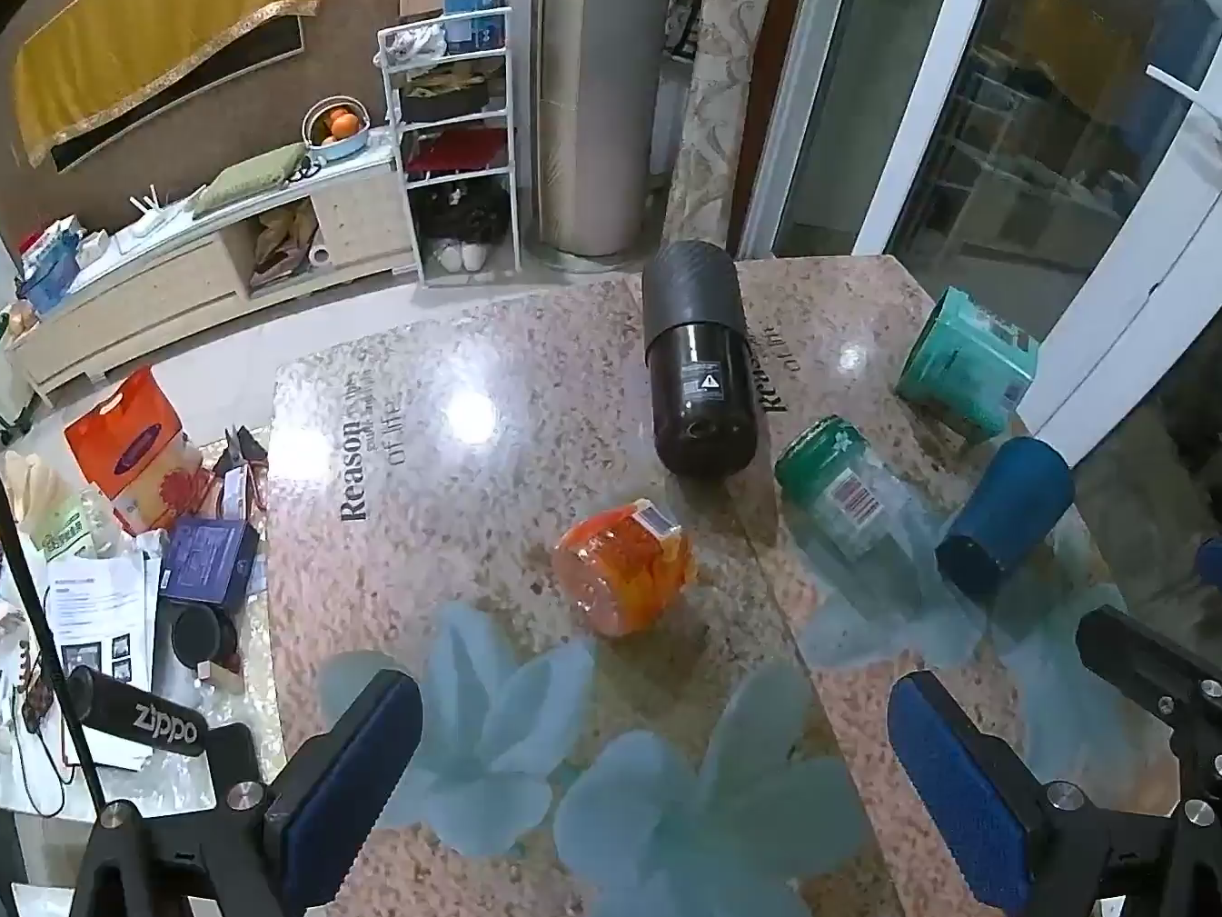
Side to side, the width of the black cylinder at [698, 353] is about 0.07 metres.
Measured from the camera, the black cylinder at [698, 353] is 0.34 metres away.
